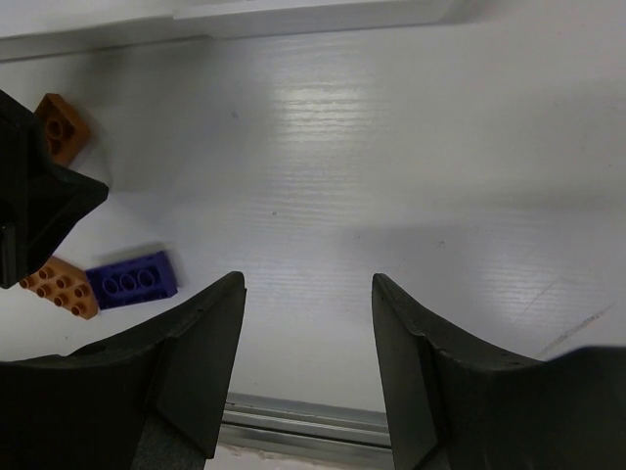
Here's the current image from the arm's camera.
Give me the direct distance from the spot at (449, 32) to the spot at (266, 274). Measure in inches. Just the number. Answer: 6.7
Distance of the spot at (340, 268) from the lens? Measure in inches. Just the number. Answer: 9.3
What is the depth value of the spot at (37, 68)? Measure in inches. Just the number. Answer: 9.8
Tell me which of the spot at (266, 274) and the spot at (207, 27) sits nearer to the lens. Answer: spot at (207, 27)
